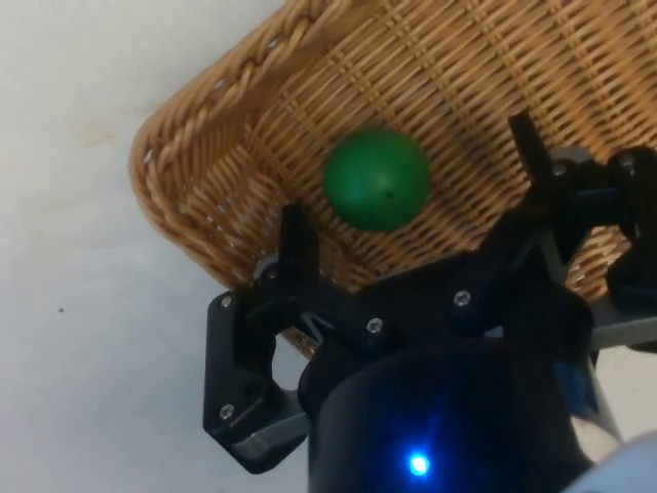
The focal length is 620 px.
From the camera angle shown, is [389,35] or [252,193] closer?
[389,35]

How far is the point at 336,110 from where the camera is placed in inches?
10.58

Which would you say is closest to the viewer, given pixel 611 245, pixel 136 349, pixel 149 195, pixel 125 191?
pixel 149 195

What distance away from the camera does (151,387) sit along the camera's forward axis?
0.397m

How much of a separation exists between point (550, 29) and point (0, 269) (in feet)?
0.993

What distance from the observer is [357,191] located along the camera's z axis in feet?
0.819

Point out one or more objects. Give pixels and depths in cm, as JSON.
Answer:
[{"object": "basket", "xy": [186, 185], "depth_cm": 25.0}, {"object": "ball", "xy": [377, 178], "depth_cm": 24.6}]

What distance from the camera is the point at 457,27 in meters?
0.247

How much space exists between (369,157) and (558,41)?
0.289 feet

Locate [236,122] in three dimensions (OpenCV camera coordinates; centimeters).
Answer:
(-3.9, -5.7, 26.3)

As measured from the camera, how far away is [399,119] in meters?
0.270

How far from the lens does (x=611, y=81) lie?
0.847ft

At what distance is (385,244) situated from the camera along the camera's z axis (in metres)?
0.307

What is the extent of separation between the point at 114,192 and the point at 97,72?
6.1 cm

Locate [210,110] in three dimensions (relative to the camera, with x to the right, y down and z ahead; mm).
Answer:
(-42, -52, 222)

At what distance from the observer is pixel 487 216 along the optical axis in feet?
0.968

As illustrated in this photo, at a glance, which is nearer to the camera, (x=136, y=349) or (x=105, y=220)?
(x=105, y=220)

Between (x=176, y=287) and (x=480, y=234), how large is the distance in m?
0.168
